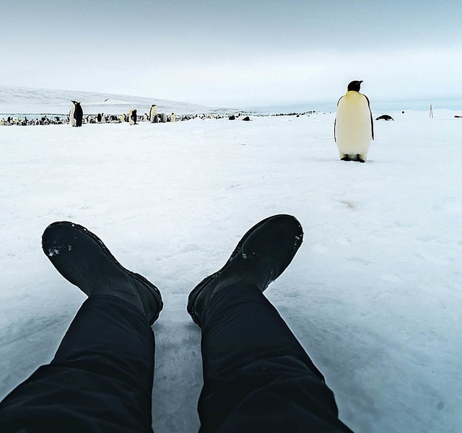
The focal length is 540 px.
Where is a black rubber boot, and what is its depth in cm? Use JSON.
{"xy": [97, 267], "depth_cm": 110.7}
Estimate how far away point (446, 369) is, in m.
0.97
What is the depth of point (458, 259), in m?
1.39
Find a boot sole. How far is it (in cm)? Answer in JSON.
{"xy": [114, 260], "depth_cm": 115.4}
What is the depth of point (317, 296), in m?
1.22
